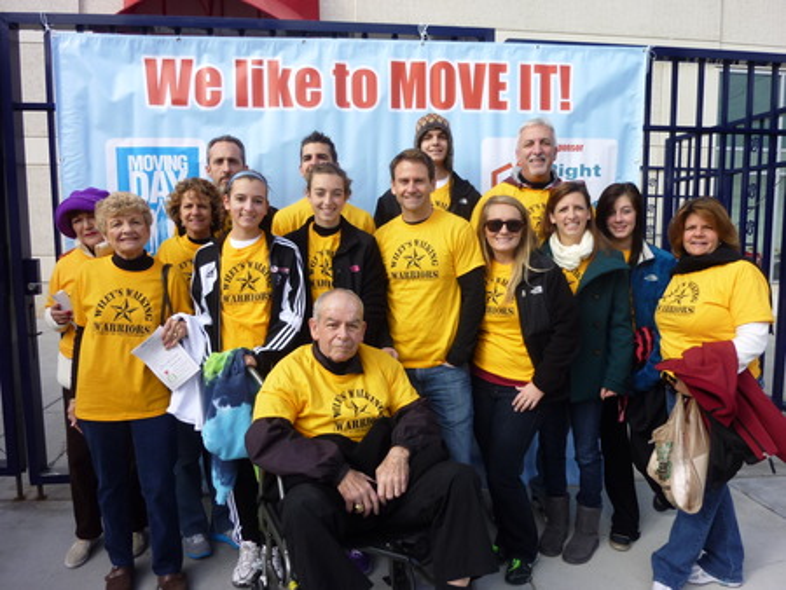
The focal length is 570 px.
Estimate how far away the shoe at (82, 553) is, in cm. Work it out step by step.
Edge pixels: (65, 566), (98, 540)
Physical span across the view ≈ 19.0 cm
Apparent span = √((98 − 65)² + (566 − 540)²) = 42 px
Depth = focal length × physical span ÷ apparent span = 570 × 19.0 ÷ 42 = 257.9 cm
